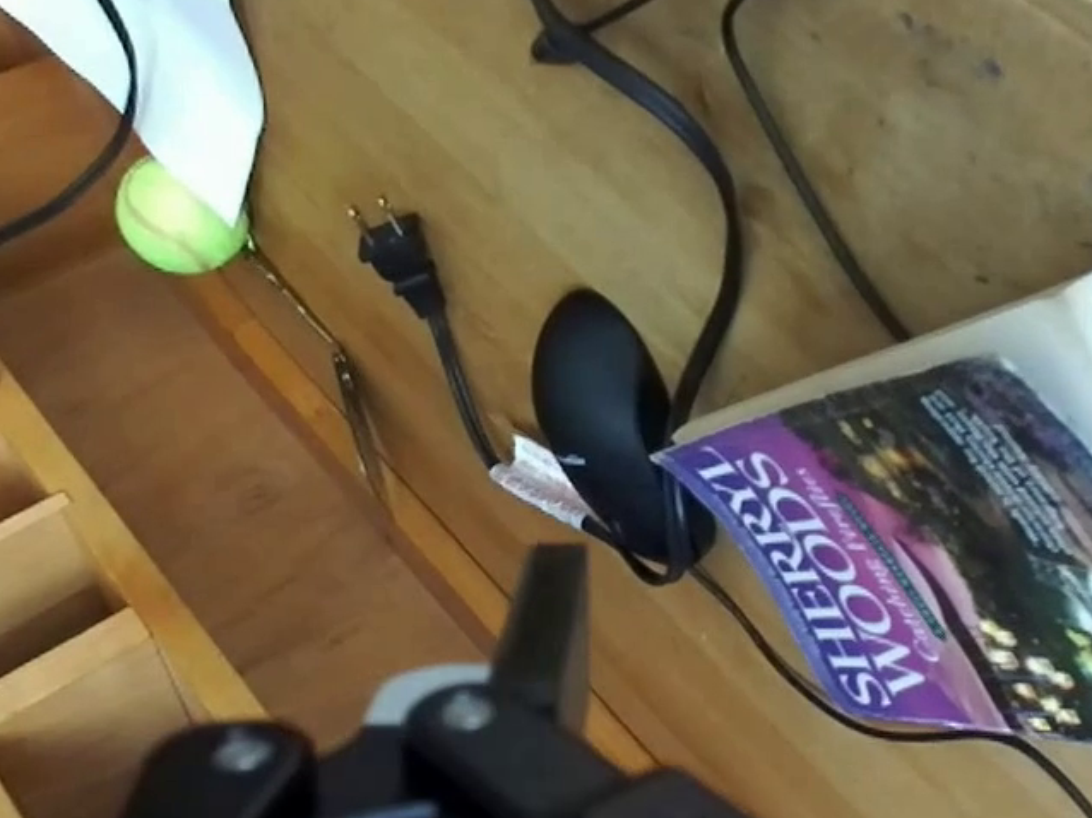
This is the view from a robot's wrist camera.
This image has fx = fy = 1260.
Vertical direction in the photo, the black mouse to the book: down.
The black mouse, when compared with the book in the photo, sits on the left.
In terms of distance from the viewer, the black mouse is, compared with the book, farther.
